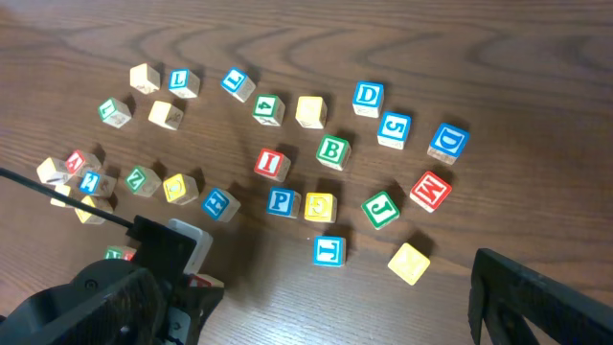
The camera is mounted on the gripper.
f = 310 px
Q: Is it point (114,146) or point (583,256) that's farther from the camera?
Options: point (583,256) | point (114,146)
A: point (114,146)
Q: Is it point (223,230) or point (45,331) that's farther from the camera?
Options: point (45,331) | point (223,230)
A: point (223,230)
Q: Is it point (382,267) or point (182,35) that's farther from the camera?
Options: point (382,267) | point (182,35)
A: point (182,35)
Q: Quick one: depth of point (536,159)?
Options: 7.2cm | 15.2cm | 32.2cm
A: 32.2cm
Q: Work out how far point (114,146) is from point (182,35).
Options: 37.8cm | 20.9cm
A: 20.9cm
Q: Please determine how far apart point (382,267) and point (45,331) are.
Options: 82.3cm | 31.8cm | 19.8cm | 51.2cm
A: 31.8cm
